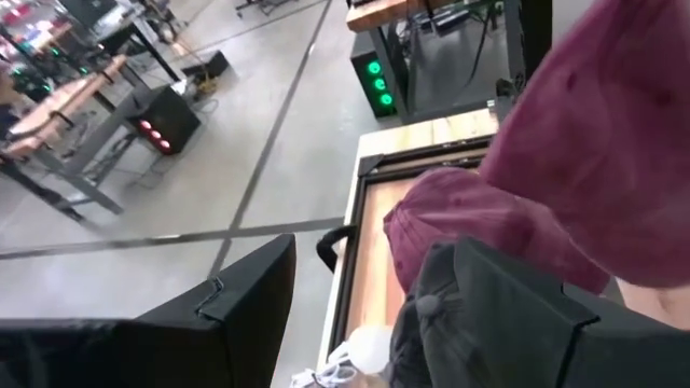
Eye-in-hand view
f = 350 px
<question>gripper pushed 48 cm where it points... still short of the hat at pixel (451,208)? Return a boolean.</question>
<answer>False</answer>
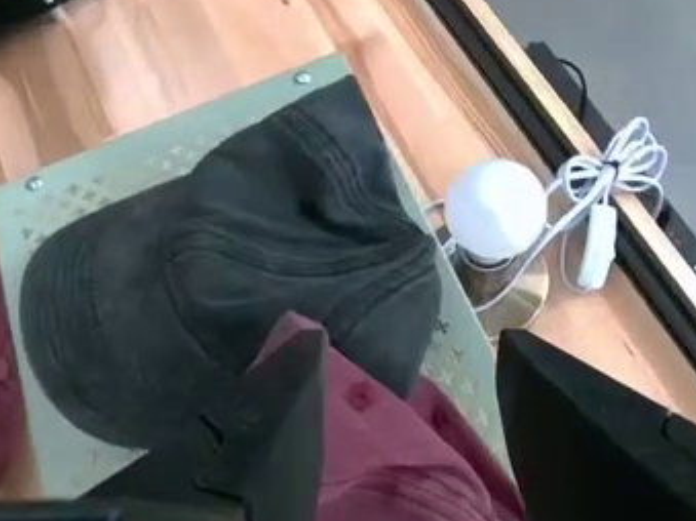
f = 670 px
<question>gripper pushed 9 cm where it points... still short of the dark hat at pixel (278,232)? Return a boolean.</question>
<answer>True</answer>
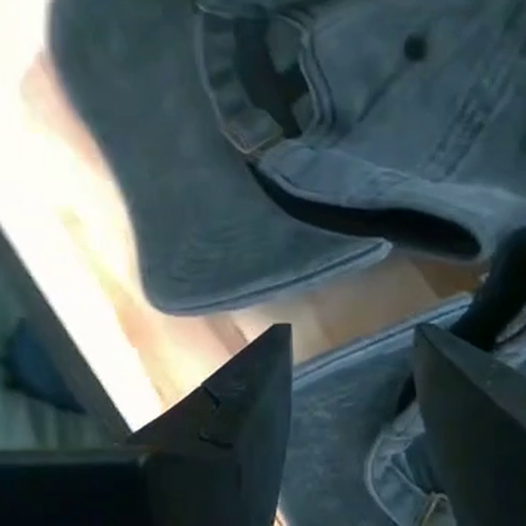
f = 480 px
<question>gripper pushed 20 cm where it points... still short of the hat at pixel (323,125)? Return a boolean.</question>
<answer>False</answer>
